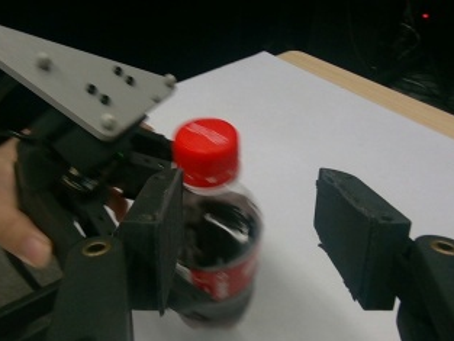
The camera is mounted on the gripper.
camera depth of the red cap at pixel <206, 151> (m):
0.138
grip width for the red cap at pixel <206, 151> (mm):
30
